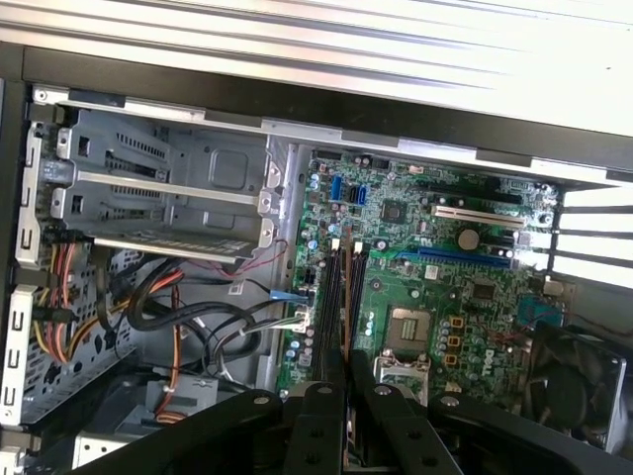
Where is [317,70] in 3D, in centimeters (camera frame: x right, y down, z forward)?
(0.1, -16.4, 37.4)

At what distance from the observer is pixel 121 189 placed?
0.945 ft

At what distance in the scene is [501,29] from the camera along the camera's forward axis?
1.232 ft

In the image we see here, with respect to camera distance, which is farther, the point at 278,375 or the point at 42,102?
the point at 278,375

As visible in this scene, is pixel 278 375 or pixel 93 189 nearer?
pixel 93 189

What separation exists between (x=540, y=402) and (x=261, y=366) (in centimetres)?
24.7

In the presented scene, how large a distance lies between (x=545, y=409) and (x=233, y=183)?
13.04 inches

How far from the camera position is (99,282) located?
0.808 feet

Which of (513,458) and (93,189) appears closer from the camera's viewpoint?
(513,458)

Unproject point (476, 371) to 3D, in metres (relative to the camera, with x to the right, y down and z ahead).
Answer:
(0.156, 0.128, 0.382)

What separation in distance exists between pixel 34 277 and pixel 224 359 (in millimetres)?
199

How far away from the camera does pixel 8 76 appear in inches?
8.10

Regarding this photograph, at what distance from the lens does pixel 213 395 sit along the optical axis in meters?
0.33

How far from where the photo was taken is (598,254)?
1.036 feet

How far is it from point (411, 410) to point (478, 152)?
16.3 cm

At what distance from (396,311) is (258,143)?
20.9 centimetres

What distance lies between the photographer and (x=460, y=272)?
1.234 feet

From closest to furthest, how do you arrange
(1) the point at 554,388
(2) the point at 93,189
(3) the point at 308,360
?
(2) the point at 93,189 → (1) the point at 554,388 → (3) the point at 308,360

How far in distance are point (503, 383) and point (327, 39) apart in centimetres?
37.8

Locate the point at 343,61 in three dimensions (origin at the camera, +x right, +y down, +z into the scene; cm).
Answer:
(2.5, -17.3, 37.4)

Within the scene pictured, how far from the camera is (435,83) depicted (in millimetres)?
376

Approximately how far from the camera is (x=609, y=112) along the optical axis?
382 millimetres

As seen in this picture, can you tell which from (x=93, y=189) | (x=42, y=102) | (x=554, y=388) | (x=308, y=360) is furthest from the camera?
(x=308, y=360)
